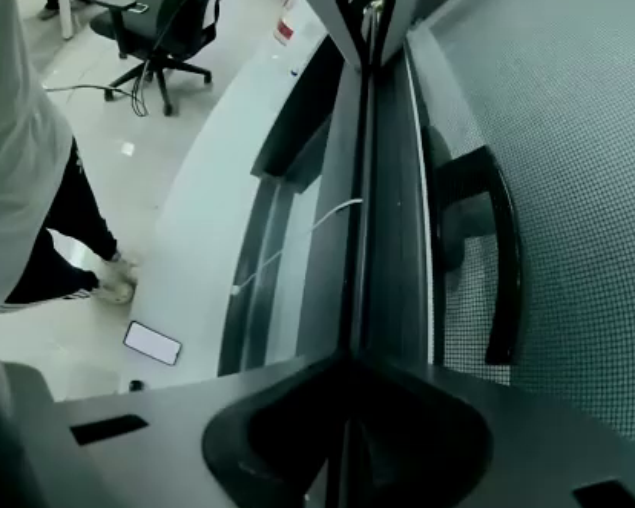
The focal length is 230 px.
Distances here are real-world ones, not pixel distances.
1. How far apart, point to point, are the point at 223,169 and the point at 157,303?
50.2 cm
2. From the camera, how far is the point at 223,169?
80.6 cm
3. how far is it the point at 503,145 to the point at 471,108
5.4 cm
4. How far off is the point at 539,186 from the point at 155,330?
88.1 cm
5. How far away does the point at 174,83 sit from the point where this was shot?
105.8 cm
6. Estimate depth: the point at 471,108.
15.0 cm
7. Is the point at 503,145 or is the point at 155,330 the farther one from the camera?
the point at 155,330
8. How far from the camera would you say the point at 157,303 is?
65.9 cm
